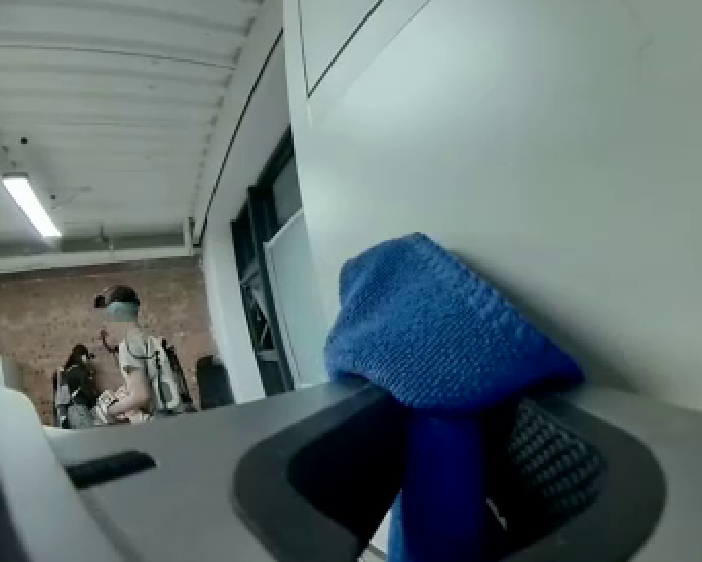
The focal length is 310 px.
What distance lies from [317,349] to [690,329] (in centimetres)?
233.0

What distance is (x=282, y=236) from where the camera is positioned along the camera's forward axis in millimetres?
2566

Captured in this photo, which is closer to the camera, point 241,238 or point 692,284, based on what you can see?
point 692,284

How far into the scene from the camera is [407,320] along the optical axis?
0.305 ft

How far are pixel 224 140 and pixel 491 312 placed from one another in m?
2.726

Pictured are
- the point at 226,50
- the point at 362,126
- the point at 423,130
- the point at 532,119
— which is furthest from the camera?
the point at 226,50

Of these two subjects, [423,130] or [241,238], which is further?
[241,238]

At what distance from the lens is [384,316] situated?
0.099 meters

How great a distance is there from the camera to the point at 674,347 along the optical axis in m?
0.053

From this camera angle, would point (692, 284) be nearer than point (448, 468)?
Yes

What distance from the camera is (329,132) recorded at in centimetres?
18.0

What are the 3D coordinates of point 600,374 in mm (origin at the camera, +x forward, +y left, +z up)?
(73, -71, -32)

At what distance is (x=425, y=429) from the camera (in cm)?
8.6

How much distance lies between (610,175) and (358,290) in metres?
0.090

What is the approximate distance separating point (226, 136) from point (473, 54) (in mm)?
2632

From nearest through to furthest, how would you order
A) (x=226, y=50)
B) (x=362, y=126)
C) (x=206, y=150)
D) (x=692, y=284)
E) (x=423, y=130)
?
(x=692, y=284) < (x=423, y=130) < (x=362, y=126) < (x=226, y=50) < (x=206, y=150)

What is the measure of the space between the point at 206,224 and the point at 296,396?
4186mm

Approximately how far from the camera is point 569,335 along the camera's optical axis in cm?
7.9

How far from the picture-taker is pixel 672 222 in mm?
48

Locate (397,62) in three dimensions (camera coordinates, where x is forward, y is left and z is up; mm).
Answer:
(122, -16, 101)

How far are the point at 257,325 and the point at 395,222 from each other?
11.984ft

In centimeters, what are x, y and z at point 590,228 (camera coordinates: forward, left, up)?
(6.8, -6.5, 1.3)

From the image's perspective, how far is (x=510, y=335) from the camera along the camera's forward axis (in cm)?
7.6
